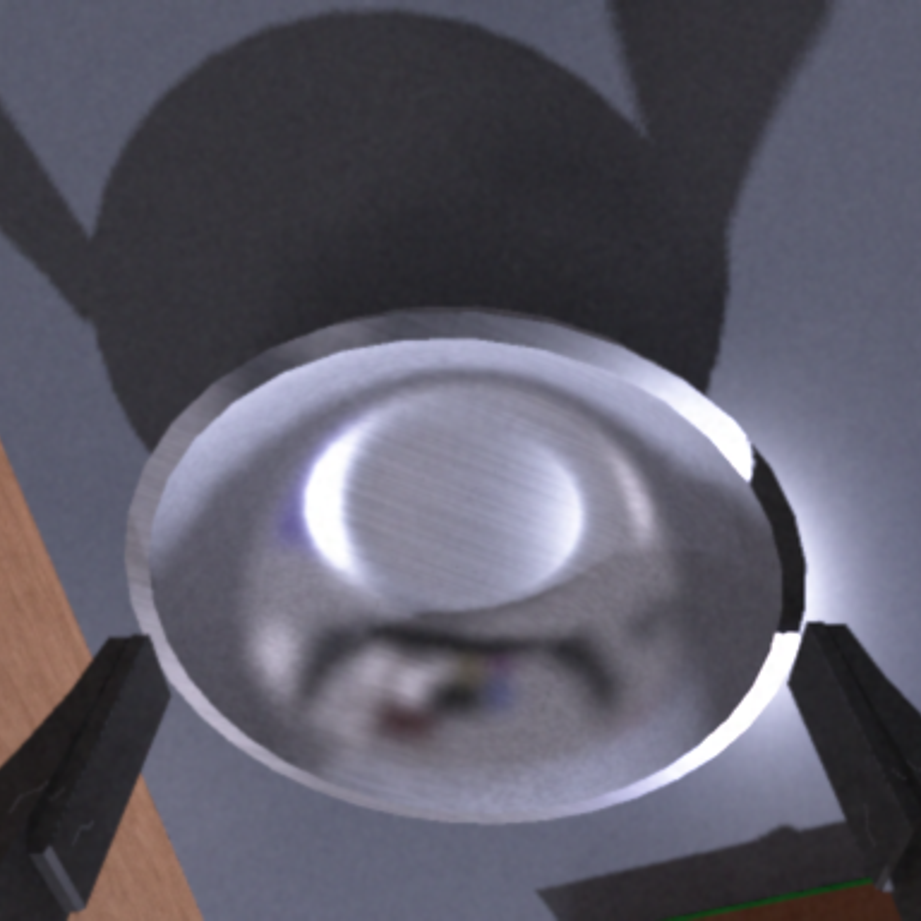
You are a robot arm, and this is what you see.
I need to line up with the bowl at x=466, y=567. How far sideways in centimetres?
left: 0.2 centimetres
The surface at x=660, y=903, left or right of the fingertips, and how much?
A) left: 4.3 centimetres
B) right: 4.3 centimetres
B) right: 4.3 centimetres
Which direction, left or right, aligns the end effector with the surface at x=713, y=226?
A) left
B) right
B) right
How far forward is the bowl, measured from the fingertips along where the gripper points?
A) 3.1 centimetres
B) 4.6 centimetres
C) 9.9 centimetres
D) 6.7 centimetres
A) 3.1 centimetres
